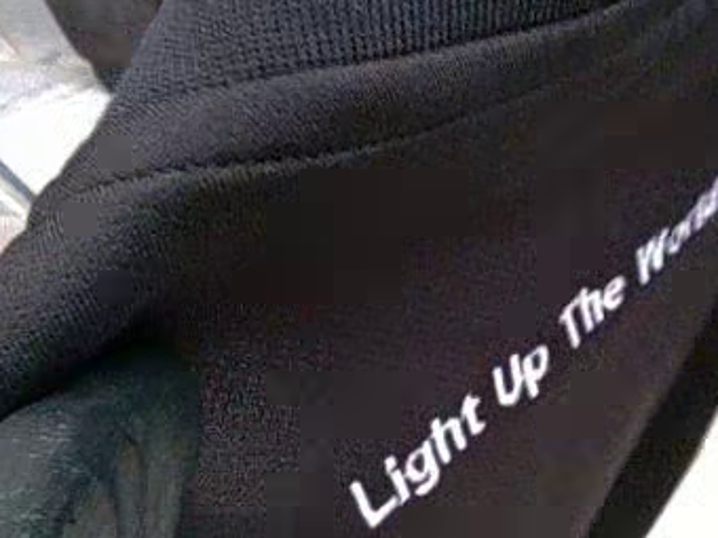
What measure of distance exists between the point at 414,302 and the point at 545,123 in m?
0.03

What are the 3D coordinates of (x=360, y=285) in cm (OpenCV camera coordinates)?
(0.0, 0.2, 11.2)

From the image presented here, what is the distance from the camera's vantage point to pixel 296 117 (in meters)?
0.09

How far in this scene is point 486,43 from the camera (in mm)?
101

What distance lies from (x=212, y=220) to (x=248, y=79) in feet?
0.05

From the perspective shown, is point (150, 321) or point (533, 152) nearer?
point (150, 321)

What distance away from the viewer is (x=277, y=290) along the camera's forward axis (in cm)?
10.3

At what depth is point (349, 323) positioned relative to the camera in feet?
0.38

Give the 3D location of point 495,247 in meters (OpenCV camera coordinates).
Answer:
(0.021, -0.003, 0.130)

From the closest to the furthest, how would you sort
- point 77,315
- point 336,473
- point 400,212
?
1. point 77,315
2. point 400,212
3. point 336,473

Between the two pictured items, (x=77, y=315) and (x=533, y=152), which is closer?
(x=77, y=315)

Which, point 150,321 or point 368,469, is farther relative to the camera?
point 368,469

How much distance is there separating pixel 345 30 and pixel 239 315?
3.4 cm

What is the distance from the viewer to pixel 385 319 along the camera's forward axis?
12.1 cm

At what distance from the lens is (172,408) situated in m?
0.09

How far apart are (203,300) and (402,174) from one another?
0.03 m

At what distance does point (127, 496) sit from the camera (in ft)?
0.25

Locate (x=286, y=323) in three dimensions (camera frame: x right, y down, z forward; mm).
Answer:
(-9, 7, 107)

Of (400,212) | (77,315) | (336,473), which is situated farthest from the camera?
(336,473)

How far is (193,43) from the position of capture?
96 millimetres

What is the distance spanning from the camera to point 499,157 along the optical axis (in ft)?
0.37

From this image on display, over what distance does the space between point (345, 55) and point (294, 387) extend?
0.146ft
